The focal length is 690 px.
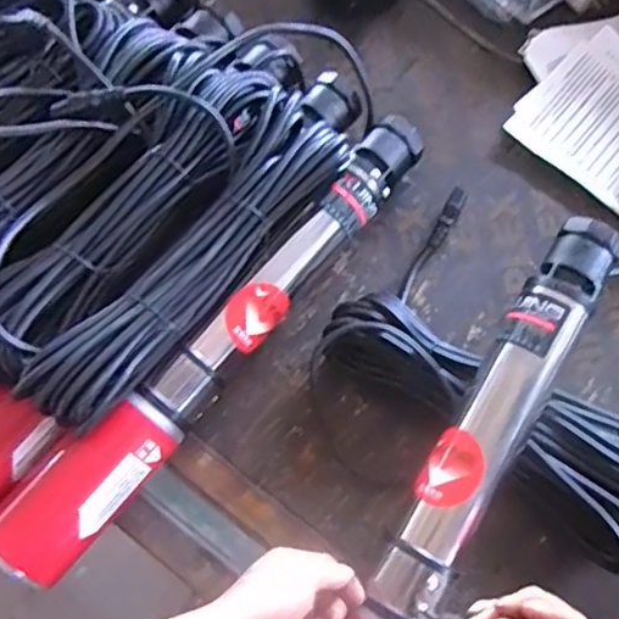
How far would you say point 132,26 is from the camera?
0.678m

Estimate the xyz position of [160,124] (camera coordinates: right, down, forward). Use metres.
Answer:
(-0.130, -0.161, 0.624)

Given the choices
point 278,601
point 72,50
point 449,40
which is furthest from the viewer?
point 449,40

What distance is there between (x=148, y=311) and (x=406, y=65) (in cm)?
43.0

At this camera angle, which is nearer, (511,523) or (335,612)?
(335,612)

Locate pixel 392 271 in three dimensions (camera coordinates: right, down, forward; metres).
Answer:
(0.085, -0.038, 0.692)

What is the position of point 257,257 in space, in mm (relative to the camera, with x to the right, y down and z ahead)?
(-46, -46, 631)

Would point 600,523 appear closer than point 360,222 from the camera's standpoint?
Yes

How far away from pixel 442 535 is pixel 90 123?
0.458m

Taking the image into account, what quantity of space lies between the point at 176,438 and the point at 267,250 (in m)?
0.187

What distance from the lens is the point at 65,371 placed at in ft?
1.750

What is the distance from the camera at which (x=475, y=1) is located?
79.3 cm

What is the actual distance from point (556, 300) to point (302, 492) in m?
0.278

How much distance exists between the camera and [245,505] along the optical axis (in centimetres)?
61.6

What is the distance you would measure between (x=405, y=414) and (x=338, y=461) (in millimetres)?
76

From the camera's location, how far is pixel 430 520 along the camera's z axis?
20.80 inches

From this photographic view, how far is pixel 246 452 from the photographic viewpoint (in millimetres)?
638

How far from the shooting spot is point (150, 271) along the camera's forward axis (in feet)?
1.915

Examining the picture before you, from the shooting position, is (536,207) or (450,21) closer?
(536,207)

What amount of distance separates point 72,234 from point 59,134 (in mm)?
95

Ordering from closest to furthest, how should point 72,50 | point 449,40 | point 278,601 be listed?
point 278,601
point 72,50
point 449,40

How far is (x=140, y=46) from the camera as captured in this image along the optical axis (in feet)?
2.170

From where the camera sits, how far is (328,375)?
0.653 meters
